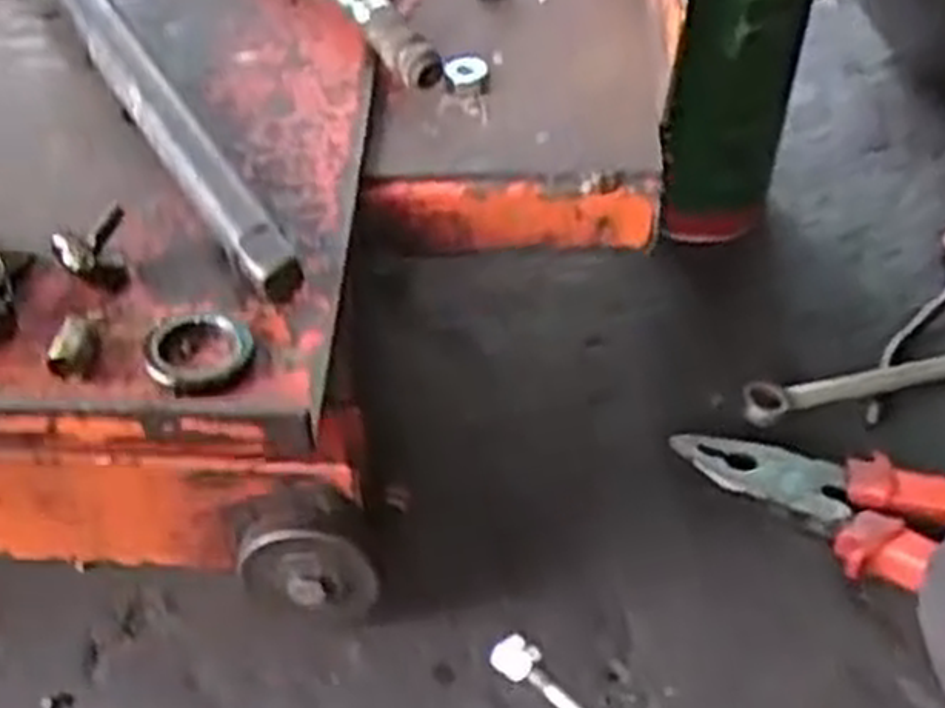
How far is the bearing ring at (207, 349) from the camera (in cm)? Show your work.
Edges: (143, 351), (257, 351)
Actual size ~ 2.8 cm
Size in pixels = 257 - 143 = 114 px
Focal length ~ 1230 px
Depth = focal length * actual size / size in pixels = 1230 * 2.8 / 114 = 30.2 cm
